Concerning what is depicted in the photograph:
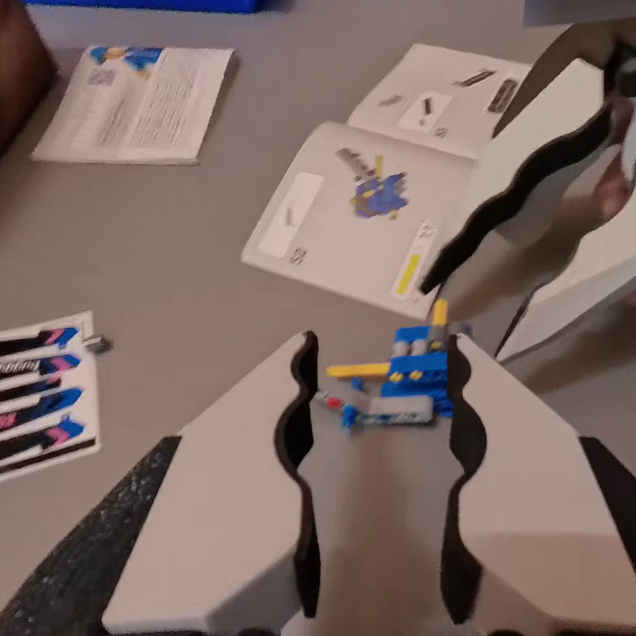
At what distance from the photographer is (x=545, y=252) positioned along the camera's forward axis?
249 millimetres

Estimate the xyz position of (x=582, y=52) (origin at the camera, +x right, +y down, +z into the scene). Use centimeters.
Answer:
(10.2, -9.7, 18.2)

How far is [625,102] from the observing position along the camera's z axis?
18.8 cm

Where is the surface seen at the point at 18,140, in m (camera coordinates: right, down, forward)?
(-0.186, -0.107, 0.362)

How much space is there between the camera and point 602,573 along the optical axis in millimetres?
58

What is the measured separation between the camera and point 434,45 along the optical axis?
406 millimetres

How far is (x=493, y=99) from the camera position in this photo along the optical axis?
347 mm

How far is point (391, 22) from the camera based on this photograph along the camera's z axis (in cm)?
43.6

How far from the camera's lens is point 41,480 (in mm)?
199

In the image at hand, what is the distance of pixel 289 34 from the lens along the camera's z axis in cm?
43.4

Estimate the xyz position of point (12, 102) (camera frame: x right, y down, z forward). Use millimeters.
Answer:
(-187, -130, 362)

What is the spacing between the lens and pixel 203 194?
12.18 inches
